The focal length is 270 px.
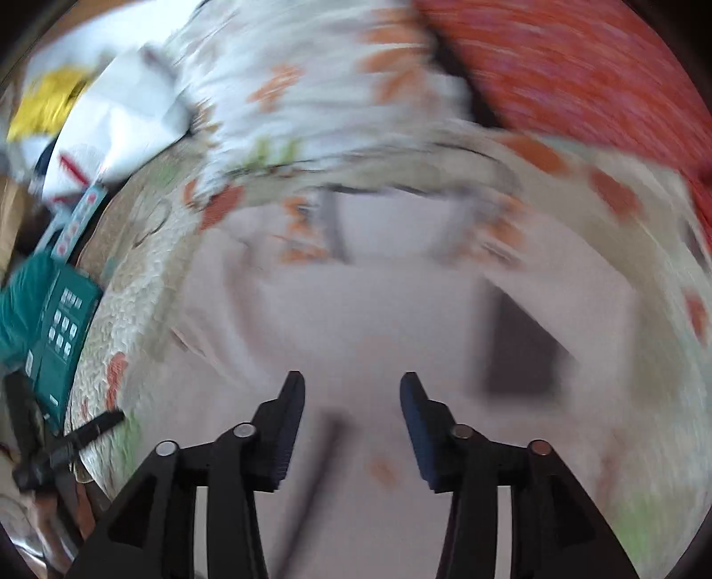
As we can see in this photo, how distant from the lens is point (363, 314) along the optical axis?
0.748ft

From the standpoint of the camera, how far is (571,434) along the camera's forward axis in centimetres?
13.2

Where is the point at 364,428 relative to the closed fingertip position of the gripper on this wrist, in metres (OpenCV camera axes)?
(0.008, 0.050, 0.054)

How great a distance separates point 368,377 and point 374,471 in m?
0.071

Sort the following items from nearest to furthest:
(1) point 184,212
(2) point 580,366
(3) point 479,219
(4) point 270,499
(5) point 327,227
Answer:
(2) point 580,366 → (4) point 270,499 → (3) point 479,219 → (5) point 327,227 → (1) point 184,212

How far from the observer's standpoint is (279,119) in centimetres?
29.3

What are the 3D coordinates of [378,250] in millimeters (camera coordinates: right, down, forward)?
(25, -52, 251)

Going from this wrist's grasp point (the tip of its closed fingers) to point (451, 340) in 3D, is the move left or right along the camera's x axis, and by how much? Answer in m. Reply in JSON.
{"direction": "right", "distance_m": 0.071}

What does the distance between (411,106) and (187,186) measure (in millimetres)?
438

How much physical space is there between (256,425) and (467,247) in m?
0.209

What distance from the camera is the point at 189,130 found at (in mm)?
470

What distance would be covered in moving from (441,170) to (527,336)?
8.10 inches

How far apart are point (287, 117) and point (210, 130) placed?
160 millimetres

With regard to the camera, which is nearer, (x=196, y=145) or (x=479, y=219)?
(x=479, y=219)

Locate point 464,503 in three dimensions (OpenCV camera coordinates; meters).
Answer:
(0.027, 0.047, 0.049)

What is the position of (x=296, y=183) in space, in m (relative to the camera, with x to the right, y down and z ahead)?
(-0.074, -0.165, 0.335)

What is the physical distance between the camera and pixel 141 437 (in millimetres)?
230

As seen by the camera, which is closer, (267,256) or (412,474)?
(412,474)

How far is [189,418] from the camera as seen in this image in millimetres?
232

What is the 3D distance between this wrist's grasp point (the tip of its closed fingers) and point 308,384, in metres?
0.098

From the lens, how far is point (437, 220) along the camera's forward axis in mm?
242

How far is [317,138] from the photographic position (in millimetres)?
310

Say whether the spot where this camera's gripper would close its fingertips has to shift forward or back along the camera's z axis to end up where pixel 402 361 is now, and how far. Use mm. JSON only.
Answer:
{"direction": "forward", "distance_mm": 67}

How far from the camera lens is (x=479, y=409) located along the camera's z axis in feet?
0.536

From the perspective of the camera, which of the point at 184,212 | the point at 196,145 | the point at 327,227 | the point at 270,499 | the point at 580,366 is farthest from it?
the point at 196,145

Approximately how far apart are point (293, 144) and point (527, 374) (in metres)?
0.374
